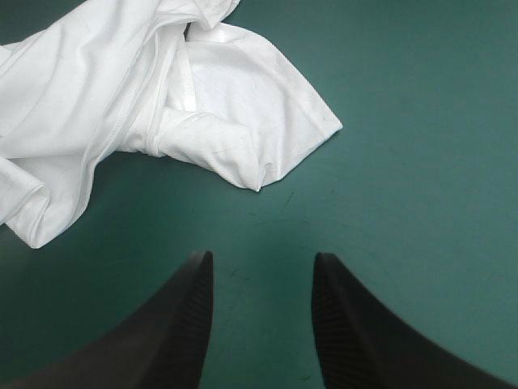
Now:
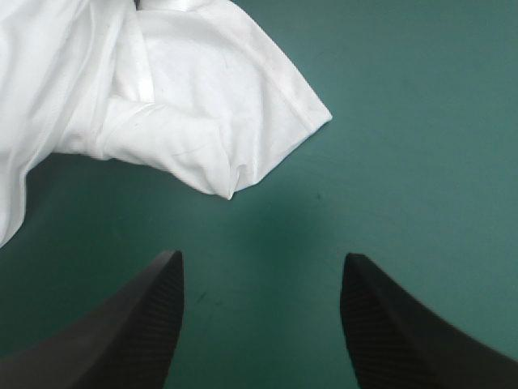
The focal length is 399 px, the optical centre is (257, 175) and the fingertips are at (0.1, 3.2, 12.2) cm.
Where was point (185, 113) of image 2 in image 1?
[224, 120]
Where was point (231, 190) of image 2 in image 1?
[258, 185]
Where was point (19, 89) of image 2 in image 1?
[95, 98]
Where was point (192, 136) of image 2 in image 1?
[229, 138]
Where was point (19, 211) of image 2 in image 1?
[85, 198]
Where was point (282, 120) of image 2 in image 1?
[301, 129]
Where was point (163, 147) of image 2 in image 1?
[205, 145]
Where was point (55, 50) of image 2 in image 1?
[127, 67]
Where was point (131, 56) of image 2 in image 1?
[180, 77]
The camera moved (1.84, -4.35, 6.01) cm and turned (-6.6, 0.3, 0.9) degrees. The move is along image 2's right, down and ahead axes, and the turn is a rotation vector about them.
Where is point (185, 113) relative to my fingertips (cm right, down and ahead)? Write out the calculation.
In image 1: (224, 120)
Lens distortion: small
Corrected for the turn = (224, 120) rotated by (6.6, -0.3, -0.9) degrees = (220, 73)
Shift in y = 73 − 113 = -40 px
Pixels from centre = 73 − 175 = -102 px
Depth = (focal length × move down − pixels from centre × move ahead) ÷ shift = (399 × (-4.35) − (-102) × 6.01) ÷ (-40) = (-1735.65 − (-613.02)) ÷ (-40) = -1122.63 ÷ (-40) = 28.1 cm
Right of the camera = (x − centre x) × depth ÷ focal length = (185 − 257) × 28.1 ÷ 399 = -5.1 cm
Down from the camera = (y − centre y) × depth ÷ focal length = (113 − 175) × 28.1 ÷ 399 = -4.4 cm
From the fingertips = (right, down, depth) − fingertips = (-5.1, -4.4, 28.1) − (0.1, 3.2, 12.2) = (-5.2, -7.6, 15.9) cm
If I closed now, would that point be between the fingertips? no
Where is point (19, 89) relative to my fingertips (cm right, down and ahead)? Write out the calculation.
In image 1: (95, 98)
Lens distortion: small
Corrected for the turn = (95, 98) rotated by (6.6, -0.3, -0.9) degrees = (86, 51)
Shift in x = 86 − 19 = 67 px
Pixels from centre = 86 − 257 = -171 px
Depth = (focal length × move right − pixels from centre × move ahead) ÷ shift = (399 × 1.84 − (-171) × 6.01) ÷ 67 = (734.16 − (-1027.71)) ÷ 67 = 1761.87 ÷ 67 = 26.3 cm
Right of the camera ≈ -15.5 cm
Down from the camera ≈ -5.6 cm
From the fingertips = (right, down, depth) − fingertips = (-15.5, -5.6, 26.3) − (0.1, 3.2, 12.2) = (-15.6, -8.8, 14.1) cm
If I closed now, would that point be between the fingertips? no
